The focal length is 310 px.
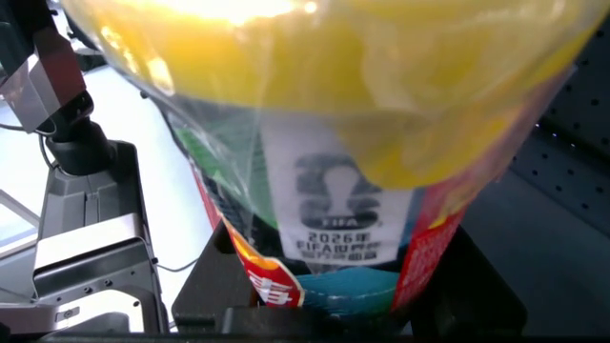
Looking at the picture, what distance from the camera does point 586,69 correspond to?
0.776 ft

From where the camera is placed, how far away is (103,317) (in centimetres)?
38.9

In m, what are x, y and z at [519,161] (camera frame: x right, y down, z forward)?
(0.209, -0.010, 0.304)

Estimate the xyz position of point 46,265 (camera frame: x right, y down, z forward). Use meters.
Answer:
(-0.360, 0.129, 0.421)

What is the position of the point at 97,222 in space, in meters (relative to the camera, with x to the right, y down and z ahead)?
(-0.322, 0.078, 0.471)

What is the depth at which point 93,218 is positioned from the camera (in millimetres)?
475

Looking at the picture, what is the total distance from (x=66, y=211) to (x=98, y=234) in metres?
0.085

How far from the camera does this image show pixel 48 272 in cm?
41.7

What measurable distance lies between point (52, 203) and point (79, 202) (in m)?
0.043

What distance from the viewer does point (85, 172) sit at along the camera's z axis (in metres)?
0.525

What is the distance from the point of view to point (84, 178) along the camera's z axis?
527 mm

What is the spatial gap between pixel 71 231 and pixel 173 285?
0.703 meters

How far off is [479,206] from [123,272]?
0.474 meters

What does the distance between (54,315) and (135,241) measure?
0.124 metres

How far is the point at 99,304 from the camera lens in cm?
40.0

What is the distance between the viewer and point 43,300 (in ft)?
1.366

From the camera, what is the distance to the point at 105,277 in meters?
0.439
